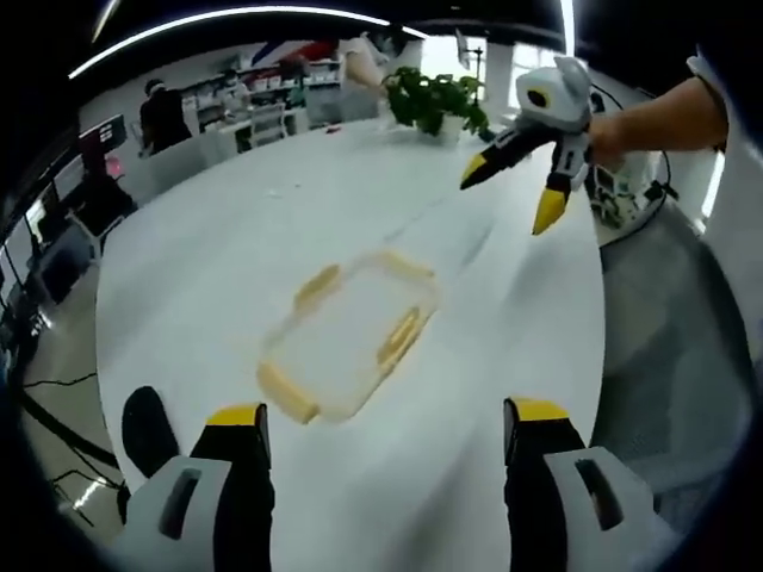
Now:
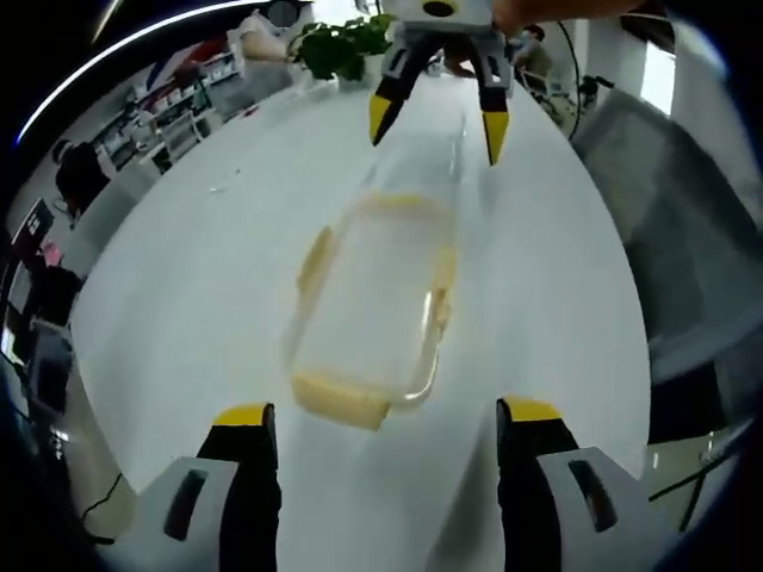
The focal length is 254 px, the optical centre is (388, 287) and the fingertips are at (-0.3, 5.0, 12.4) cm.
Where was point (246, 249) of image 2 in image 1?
[273, 256]
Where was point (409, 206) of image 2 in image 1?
[413, 273]
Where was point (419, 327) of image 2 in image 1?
[364, 367]
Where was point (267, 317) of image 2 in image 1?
[263, 316]
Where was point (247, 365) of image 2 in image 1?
[234, 345]
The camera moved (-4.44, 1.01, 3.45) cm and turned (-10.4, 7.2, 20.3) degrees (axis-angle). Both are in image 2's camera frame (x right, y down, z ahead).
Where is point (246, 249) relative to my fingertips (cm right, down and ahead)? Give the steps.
In image 1: (273, 256)
Lens distortion: too large to triangulate
Depth by eye ≈ 24.4 cm
Right of the camera ≈ -15.5 cm
Down from the camera ≈ -4.1 cm
From the fingertips = (right, down, depth) − fingertips = (-15.5, -4.1, 24.4) − (-0.3, 5.0, 12.4) = (-15.2, -9.1, 12.0) cm
Between the fingers? no
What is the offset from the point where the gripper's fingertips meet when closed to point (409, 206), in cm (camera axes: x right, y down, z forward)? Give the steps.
In image 1: (413, 273)
Lens distortion: small
Corrected for the turn = (413, 273) rotated by (10.4, -7.2, -20.3) degrees = (367, 224)
Disparity in x = 367 − 409 = -42 px
Pixels from centre = 367 − 388 = -21 px
Depth = (focal length × move right − pixels from centre × move ahead) ÷ disparity = (254 × (-4.44) − (-21) × 3.45) ÷ (-42) = (-1127.76 − (-72.45)) ÷ (-42) = -1055.31 ÷ (-42) = 25.1 cm
Right of the camera ≈ 2.2 cm
Down from the camera ≈ -8.3 cm
From the fingertips = (right, down, depth) − fingertips = (2.2, -8.3, 25.1) − (-0.3, 5.0, 12.4) = (2.5, -13.3, 12.7) cm
Between the fingers? no
